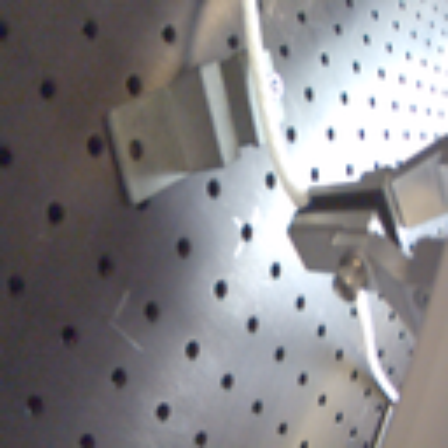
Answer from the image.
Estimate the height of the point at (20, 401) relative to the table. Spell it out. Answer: zero inches
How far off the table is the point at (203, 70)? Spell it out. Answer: one inch
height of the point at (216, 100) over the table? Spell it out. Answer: one inch
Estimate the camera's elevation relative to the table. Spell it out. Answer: five inches
